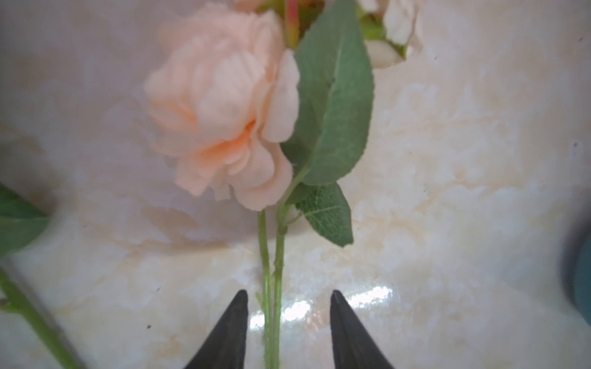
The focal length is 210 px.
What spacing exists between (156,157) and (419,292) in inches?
7.05

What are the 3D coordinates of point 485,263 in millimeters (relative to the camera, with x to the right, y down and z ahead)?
(135, 50, 141)

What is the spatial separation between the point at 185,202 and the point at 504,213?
203 millimetres

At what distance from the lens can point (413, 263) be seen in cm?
13.5

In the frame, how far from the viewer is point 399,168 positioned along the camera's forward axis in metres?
0.126

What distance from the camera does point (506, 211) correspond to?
0.452 feet

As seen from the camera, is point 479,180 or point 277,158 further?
point 479,180

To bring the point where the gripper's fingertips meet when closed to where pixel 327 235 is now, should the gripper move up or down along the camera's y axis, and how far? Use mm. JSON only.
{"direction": "up", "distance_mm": 33}

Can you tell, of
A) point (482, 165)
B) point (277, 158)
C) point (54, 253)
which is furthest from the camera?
point (482, 165)

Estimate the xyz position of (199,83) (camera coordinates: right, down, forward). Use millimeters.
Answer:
(-26, -28, 61)

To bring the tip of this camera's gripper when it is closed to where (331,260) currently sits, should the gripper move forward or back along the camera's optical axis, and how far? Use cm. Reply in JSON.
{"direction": "forward", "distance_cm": 3.4}

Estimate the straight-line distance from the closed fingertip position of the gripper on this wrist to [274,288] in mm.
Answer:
33

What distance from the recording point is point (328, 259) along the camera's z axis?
12.8 cm

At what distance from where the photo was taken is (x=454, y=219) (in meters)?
0.134

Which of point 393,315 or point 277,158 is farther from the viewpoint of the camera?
point 393,315

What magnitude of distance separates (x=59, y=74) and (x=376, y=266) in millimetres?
198

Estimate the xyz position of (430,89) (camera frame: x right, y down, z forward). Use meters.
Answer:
(0.085, -0.053, 0.122)

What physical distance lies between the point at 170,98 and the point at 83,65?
8.0 cm

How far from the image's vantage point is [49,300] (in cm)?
11.2

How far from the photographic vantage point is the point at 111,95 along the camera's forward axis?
0.104 metres

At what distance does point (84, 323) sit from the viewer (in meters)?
0.116

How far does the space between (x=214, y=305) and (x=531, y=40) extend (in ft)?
0.797

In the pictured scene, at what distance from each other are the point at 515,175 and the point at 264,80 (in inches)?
6.84

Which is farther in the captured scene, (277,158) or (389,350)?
(389,350)

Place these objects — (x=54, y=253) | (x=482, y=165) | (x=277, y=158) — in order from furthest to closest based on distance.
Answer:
(x=482, y=165), (x=54, y=253), (x=277, y=158)

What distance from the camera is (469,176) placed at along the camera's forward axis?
13.2 centimetres

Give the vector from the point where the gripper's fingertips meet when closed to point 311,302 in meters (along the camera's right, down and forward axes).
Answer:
(0.015, 0.018, 0.036)
